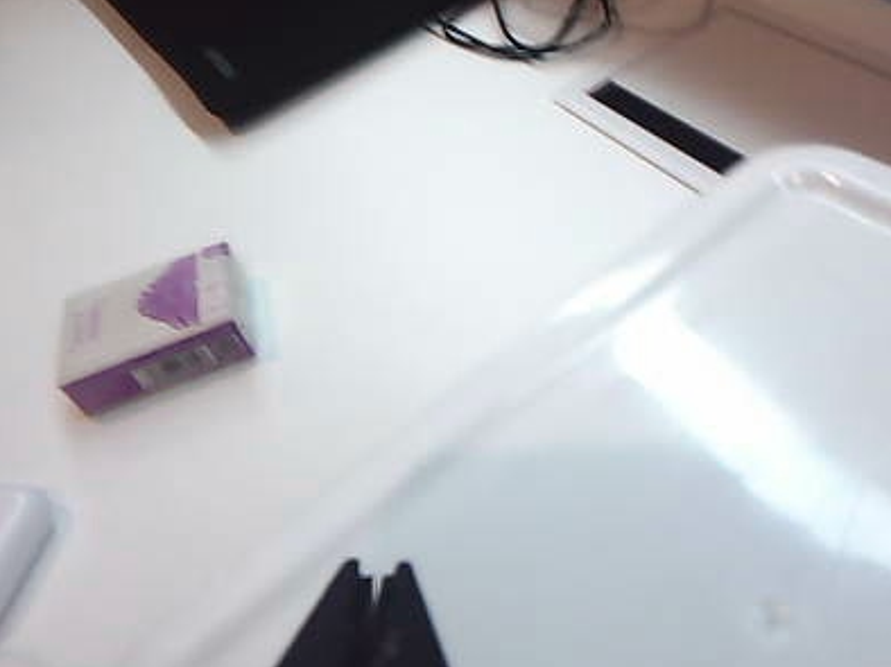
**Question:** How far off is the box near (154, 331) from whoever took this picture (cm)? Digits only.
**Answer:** 42.5

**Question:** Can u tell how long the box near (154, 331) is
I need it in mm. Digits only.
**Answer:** 78

